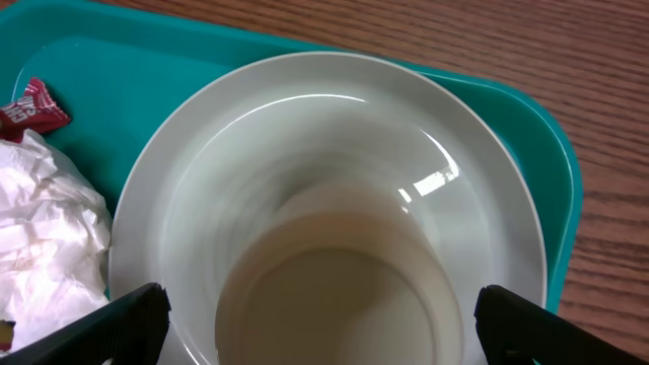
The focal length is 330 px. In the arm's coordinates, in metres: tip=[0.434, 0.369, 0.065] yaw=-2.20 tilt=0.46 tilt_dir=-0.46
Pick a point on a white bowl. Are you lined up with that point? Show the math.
White bowl: at (311, 118)
Going straight down, the gripper lands at: (333, 256)
Gap right in the picture: about -0.010 m
Gap up in the picture: about 0.066 m
Picture right, in the arm's axes = (cos(yaw), sin(yaw)) = (cos(-2.20), sin(-2.20)) = (-0.589, -0.808)
Picture up, in the arm's axes = (-sin(yaw), cos(yaw)) = (0.808, -0.589)
Move = gap right * picture right + gap up * picture up = -0.010 * (-0.589, -0.808) + 0.066 * (0.808, -0.589) = (0.059, -0.031) m
Goal = tip + move = (0.434, 0.369) + (0.059, -0.031) = (0.493, 0.338) m
Length of the move = sqrt(0.059^2 + (-0.031)^2) = 0.067 m
Lined up (within 0.02 m)? 0.067 >= 0.02, so no
